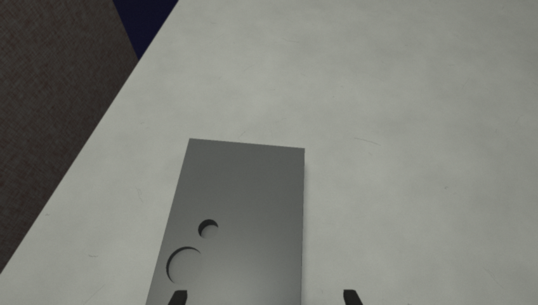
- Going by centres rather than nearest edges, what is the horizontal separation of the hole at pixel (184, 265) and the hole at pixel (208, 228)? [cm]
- 3cm
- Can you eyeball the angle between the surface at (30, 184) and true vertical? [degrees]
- 0 deg
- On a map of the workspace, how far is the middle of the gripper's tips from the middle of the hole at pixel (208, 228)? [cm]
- 7cm
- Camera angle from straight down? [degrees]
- 31 deg
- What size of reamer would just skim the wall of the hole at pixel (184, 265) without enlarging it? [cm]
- 3cm
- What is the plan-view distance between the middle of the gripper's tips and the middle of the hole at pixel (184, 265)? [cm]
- 6cm
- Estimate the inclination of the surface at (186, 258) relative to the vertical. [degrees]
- 90 deg
